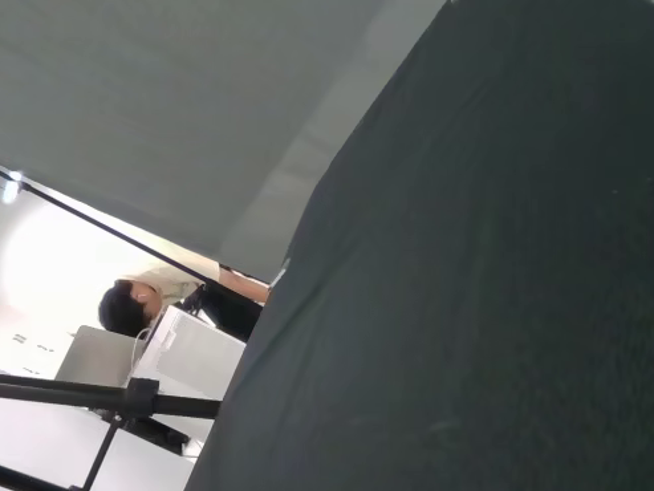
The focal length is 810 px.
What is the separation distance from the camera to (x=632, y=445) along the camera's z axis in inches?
7.17

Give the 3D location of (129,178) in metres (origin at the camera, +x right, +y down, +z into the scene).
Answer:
(-0.577, -0.196, 2.383)

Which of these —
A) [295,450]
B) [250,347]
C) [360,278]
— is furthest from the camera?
[250,347]

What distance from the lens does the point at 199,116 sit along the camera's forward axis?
2.137 m

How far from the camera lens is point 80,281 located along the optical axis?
785.3cm

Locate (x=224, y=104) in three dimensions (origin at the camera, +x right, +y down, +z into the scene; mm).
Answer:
(-262, -364, 2098)

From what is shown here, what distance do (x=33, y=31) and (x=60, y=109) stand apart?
10.26 inches

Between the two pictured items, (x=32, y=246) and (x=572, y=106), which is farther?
(x=32, y=246)

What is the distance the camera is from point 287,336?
0.659m

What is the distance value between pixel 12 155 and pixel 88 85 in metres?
0.414

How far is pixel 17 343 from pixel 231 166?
5875 mm

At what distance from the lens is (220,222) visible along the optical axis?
2501 mm

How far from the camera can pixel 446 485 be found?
0.838 ft

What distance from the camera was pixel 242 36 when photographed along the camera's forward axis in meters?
1.919

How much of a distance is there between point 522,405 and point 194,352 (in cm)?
251.4

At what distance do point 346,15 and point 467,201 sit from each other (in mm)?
1535

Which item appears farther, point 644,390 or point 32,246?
point 32,246

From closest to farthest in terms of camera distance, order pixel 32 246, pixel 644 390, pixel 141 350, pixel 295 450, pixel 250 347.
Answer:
pixel 644 390 → pixel 295 450 → pixel 250 347 → pixel 141 350 → pixel 32 246

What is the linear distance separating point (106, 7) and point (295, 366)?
1.556 metres

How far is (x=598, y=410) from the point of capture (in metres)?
0.201

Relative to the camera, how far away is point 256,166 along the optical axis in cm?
227.1

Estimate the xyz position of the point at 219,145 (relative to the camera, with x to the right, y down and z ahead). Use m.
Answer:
(-0.293, -0.274, 2.220)
